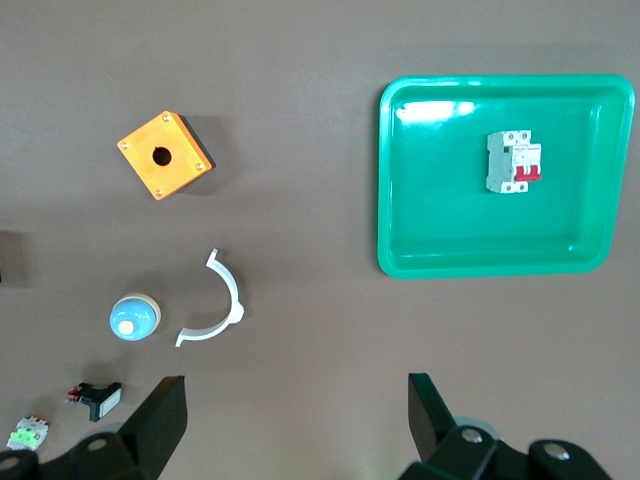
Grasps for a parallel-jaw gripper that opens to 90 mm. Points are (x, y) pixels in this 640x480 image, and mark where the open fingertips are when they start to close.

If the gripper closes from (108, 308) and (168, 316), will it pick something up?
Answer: Yes

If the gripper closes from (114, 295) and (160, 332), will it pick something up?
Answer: Yes

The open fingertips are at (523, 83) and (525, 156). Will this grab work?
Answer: No

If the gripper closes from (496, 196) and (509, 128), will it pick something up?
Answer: Yes

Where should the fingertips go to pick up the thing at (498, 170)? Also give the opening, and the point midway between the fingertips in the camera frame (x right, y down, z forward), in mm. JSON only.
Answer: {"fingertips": [[514, 126], [518, 197]], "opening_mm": 90, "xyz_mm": [248, -101, 491]}

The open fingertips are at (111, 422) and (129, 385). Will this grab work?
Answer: No

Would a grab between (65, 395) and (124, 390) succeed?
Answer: Yes

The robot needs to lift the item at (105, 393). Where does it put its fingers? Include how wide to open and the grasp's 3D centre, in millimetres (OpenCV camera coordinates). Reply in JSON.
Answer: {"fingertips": [[64, 391], [124, 400]], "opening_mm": 86, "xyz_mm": [-335, 227, 564]}

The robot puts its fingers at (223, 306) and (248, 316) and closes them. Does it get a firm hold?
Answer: Yes

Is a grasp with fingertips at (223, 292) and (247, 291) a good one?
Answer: Yes

